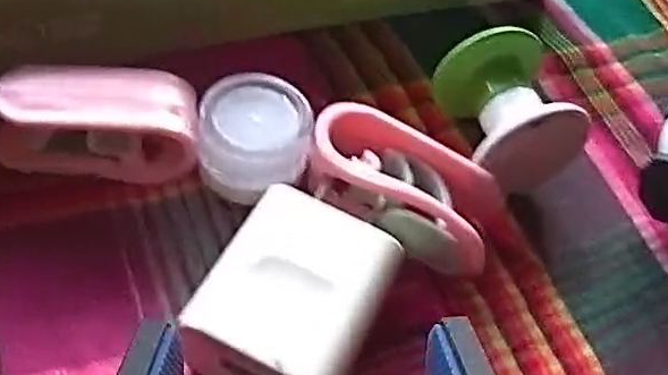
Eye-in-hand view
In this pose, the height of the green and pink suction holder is 1.1 inches.
